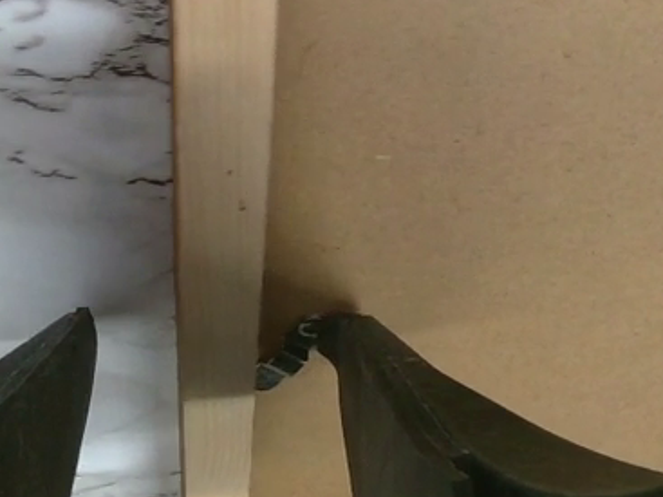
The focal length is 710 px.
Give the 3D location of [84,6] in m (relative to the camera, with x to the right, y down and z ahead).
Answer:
(-0.041, -0.040, 0.112)

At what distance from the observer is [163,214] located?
0.138 meters

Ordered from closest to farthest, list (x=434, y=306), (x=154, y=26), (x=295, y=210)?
(x=154, y=26)
(x=295, y=210)
(x=434, y=306)

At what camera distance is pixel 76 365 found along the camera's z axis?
0.129m

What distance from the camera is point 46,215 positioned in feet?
0.432

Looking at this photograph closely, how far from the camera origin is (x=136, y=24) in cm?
11.6

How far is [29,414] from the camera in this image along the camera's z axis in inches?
3.86

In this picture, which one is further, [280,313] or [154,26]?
[280,313]

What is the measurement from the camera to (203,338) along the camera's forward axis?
0.133 metres

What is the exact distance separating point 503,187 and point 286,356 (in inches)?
2.30

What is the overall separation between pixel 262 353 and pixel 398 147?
55mm

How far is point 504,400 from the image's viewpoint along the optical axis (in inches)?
7.36

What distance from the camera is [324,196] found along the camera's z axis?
139 mm

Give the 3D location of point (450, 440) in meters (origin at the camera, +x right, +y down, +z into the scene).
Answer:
(0.014, 0.022, 0.085)

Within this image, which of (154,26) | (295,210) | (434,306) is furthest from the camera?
(434,306)

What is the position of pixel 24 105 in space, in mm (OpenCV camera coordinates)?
(-54, -25, 119)

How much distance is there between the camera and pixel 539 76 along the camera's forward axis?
0.137 metres

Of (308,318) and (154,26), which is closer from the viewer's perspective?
(154,26)

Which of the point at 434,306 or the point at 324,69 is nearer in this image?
the point at 324,69

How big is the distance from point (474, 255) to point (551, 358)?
0.043 metres

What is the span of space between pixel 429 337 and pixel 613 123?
0.197 feet

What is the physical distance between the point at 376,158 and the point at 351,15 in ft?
0.094

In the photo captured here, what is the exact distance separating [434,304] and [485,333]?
0.018 meters
